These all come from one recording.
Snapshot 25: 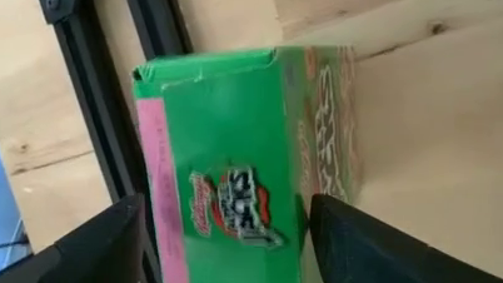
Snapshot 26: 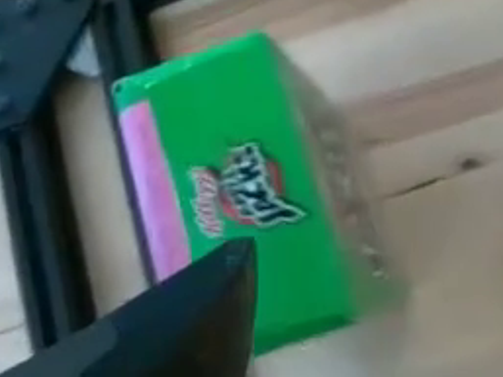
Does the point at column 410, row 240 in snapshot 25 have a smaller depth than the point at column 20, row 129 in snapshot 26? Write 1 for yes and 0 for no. 1
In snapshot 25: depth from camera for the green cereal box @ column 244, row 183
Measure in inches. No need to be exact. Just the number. 4
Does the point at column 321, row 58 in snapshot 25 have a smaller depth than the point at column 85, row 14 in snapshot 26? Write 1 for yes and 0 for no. 1
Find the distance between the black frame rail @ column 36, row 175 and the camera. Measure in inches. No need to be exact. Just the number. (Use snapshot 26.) 11
